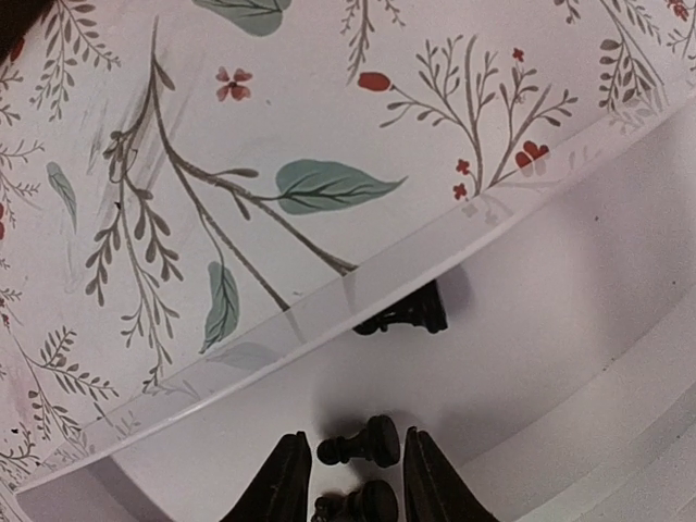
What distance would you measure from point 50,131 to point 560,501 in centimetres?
23.6

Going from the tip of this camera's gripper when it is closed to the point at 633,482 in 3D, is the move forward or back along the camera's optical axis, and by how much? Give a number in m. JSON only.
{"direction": "forward", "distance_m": 0.026}

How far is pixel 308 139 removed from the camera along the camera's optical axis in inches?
3.63

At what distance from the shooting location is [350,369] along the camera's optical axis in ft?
0.332

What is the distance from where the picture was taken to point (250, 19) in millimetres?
86

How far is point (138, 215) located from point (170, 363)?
0.045 meters

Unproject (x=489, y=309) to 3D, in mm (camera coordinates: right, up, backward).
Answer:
(40, -14, -100)

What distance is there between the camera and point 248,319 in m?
0.099

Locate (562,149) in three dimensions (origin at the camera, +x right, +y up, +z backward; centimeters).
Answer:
(6.2, 3.2, -9.3)

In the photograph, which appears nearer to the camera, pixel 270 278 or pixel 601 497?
pixel 270 278

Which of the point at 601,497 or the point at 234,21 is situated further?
the point at 601,497

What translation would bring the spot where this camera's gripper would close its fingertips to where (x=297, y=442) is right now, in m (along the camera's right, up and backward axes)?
(-0.015, 0.005, 0.006)

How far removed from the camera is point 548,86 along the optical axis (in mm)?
91

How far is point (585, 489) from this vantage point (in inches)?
4.57

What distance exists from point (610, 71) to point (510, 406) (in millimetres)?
116

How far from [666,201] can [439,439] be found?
4.50 inches

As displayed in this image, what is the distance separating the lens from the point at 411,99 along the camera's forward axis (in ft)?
0.300

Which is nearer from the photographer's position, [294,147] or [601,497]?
[294,147]

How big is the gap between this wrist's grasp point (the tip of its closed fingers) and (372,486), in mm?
26

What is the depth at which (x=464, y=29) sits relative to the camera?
88mm

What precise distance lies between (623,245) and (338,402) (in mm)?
104

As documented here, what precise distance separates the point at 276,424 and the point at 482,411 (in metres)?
0.064

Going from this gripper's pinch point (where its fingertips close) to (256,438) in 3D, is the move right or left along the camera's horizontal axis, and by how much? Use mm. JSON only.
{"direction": "left", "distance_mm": 31}

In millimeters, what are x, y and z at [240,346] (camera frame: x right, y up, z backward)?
(-30, -24, -98)

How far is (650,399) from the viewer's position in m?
0.110
